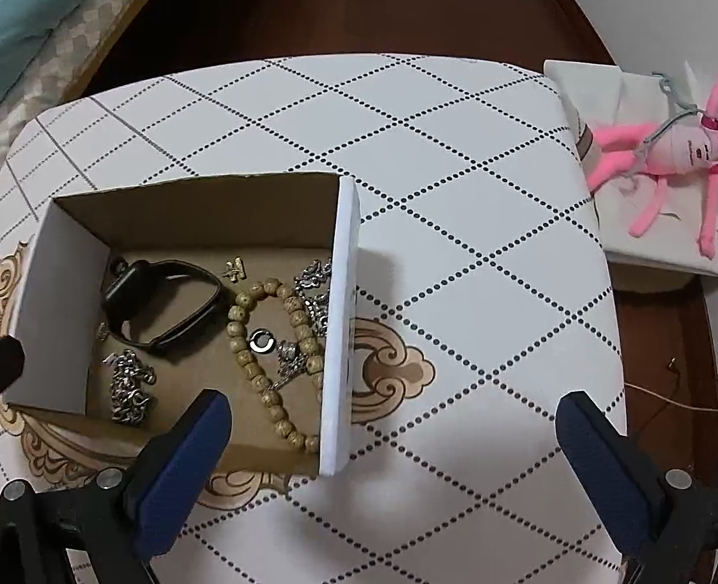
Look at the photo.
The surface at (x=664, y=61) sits 540 mm from the camera.
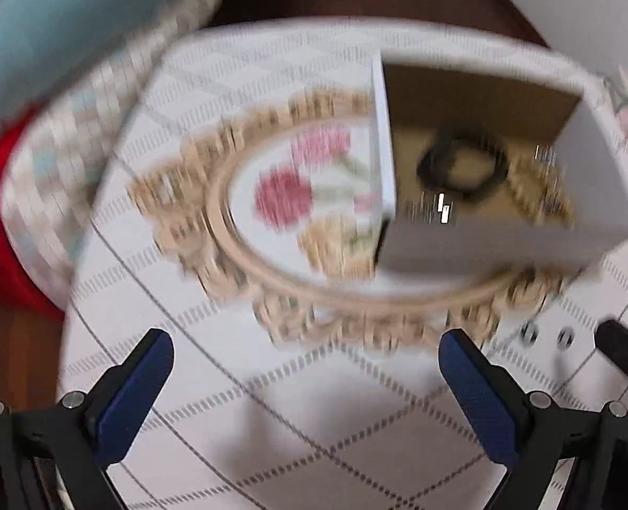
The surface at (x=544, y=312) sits 179 mm from the camera.
